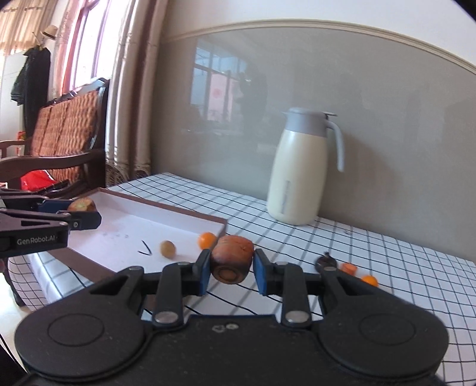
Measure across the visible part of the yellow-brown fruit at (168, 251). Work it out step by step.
Physical span ≈ 3.1 cm
Opposite edges: (168, 240), (168, 259)
Span in pixels = 259 - 240 = 19 px
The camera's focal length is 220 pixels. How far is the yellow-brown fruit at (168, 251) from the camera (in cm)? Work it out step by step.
Depth = focal length × physical span / span in pixels = 220 × 3.1 / 19 = 35.9 cm
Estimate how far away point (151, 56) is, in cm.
66.9
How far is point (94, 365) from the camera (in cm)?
3.3
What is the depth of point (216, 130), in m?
0.713
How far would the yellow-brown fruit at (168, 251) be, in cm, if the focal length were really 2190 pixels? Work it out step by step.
Depth = focal length × physical span / span in pixels = 2190 × 3.1 / 19 = 357.3 cm
